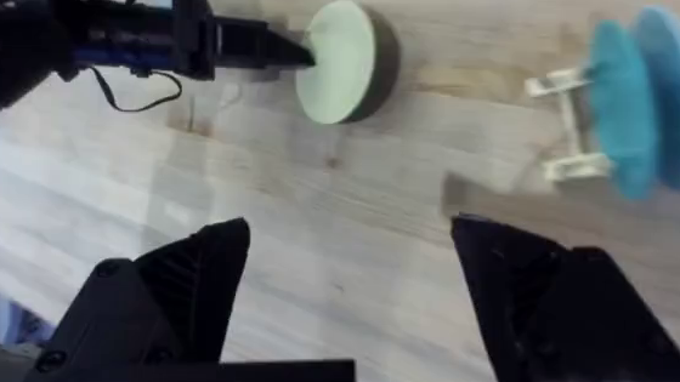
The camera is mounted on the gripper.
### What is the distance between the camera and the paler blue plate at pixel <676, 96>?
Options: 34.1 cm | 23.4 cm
23.4 cm

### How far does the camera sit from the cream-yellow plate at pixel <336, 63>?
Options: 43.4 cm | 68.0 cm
43.4 cm

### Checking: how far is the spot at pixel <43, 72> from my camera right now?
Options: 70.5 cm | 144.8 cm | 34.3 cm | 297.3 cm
34.3 cm

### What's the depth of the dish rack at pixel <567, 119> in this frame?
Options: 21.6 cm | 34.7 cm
34.7 cm

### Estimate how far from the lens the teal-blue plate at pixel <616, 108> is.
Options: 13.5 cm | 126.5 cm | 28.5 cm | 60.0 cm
28.5 cm

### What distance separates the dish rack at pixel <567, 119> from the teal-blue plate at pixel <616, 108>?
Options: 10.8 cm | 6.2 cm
6.2 cm

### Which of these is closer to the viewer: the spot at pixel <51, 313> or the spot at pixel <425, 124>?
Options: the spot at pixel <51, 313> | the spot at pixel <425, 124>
the spot at pixel <425, 124>

